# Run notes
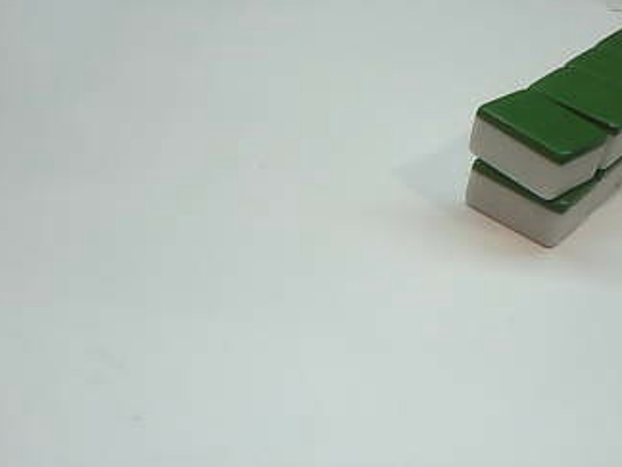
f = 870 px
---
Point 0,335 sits 11.1 in from the camera.
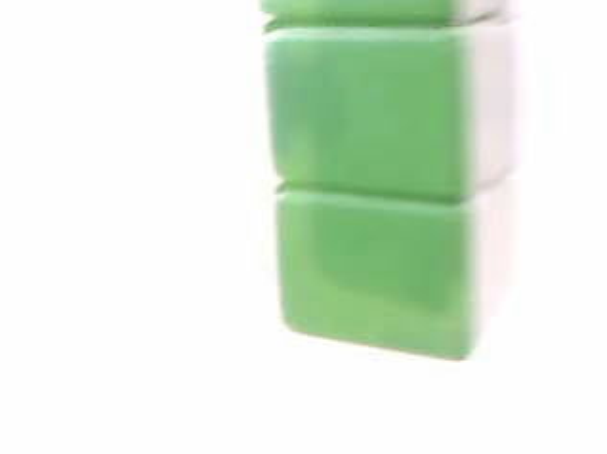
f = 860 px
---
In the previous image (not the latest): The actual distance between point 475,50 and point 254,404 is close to 11.4 in.
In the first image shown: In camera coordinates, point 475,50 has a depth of 19.1 in.
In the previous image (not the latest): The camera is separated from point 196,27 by 18.5 in.
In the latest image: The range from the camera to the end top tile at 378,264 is 6.7 in.
